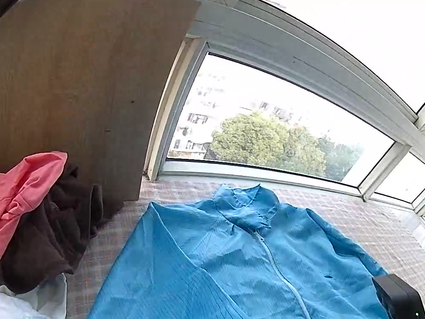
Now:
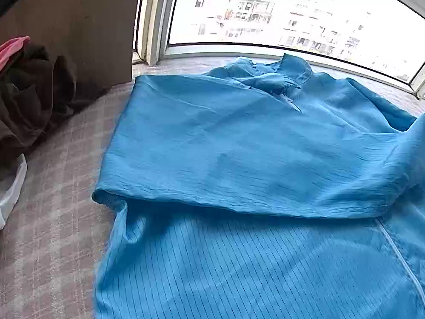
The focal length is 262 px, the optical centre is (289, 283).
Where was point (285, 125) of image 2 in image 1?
[256, 271]
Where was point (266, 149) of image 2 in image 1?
[247, 295]
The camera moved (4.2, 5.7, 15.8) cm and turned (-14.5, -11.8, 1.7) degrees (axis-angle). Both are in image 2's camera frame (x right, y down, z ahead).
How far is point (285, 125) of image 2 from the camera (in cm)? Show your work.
Match in image 1: (256, 271)
Lens distortion: too large to triangulate
Depth by eye ≈ 28.3 cm
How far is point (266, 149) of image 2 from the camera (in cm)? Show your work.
Match in image 1: (247, 295)
Lens distortion: too large to triangulate
Depth by eye ≈ 25.3 cm
